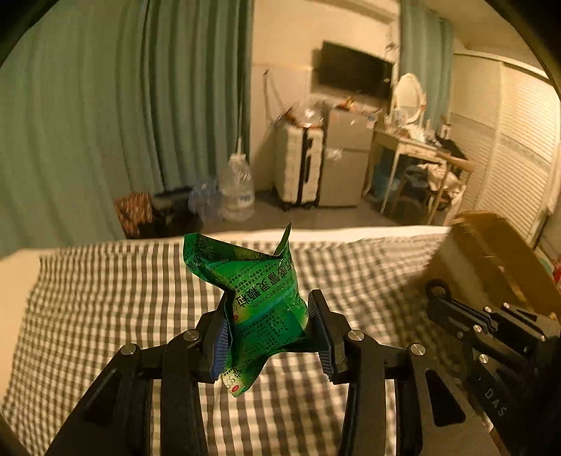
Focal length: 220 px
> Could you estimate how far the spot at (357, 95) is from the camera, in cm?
150.6cm
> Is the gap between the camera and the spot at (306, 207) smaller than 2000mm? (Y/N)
Y
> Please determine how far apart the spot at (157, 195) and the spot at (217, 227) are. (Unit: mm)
836mm
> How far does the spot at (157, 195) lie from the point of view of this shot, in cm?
179.4cm
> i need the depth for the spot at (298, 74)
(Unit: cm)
139.1cm
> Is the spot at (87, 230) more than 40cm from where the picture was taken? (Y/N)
Y
